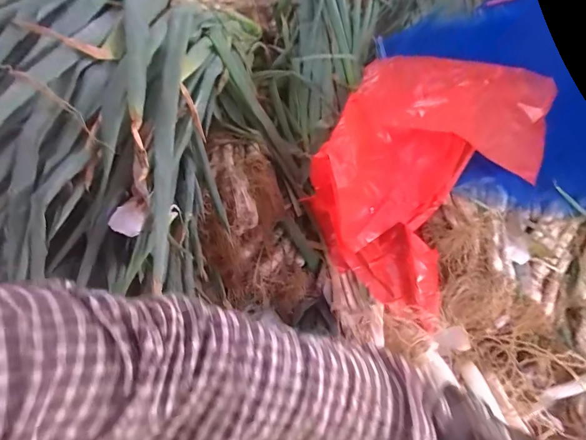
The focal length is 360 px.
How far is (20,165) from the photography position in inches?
15.99

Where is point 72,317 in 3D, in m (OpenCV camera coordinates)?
(-0.101, 0.045, 0.163)

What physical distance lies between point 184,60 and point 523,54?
0.843m

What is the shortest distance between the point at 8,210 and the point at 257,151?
36.9 centimetres

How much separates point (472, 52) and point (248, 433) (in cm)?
102.6

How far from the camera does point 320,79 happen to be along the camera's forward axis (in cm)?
80.1

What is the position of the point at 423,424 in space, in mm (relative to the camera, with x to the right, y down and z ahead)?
(79, 123, 216)

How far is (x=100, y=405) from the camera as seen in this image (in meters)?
0.158

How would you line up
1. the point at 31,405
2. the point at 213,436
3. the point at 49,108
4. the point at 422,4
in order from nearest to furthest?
1. the point at 31,405
2. the point at 213,436
3. the point at 49,108
4. the point at 422,4

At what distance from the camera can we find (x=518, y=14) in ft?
2.787

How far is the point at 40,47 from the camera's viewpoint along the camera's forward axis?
0.445 m

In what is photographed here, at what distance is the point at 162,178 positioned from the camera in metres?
0.434

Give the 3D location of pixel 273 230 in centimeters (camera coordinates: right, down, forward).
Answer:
(-3.8, 2.2, 72.2)

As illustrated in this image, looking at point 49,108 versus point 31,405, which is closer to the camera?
point 31,405

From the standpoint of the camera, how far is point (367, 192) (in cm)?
68.6

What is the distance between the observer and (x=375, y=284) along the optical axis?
685 mm

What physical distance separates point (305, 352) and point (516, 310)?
0.587 m

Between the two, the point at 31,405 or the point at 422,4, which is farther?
the point at 422,4

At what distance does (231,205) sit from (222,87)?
26.0cm

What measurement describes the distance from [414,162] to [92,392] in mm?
701

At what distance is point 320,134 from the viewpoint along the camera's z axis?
2.475ft

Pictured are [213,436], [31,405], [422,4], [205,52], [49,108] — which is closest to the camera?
[31,405]
